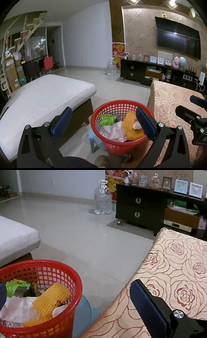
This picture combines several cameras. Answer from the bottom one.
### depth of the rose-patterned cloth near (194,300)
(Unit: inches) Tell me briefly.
The rose-patterned cloth near (194,300) sits about 12.7 in away.

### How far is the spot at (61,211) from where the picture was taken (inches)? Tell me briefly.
81.2 in.

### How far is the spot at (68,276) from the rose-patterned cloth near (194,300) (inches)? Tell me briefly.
Straight line: 12.3 in.

